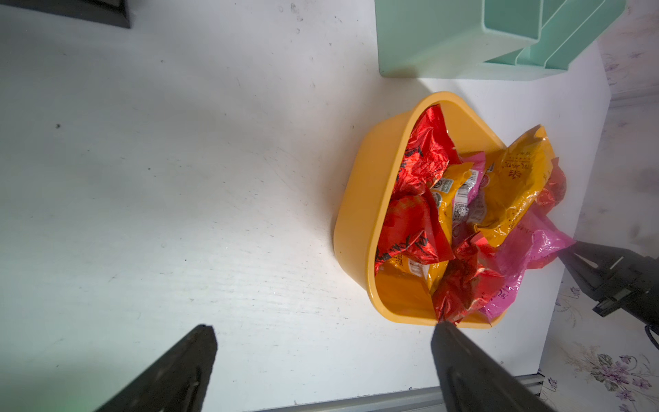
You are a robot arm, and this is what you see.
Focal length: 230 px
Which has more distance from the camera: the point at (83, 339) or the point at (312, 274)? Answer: the point at (312, 274)
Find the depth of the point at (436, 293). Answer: about 198 millimetres
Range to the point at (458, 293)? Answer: about 188 millimetres
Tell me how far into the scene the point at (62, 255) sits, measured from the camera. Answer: about 122 millimetres
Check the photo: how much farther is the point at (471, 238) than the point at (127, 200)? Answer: about 56 millimetres
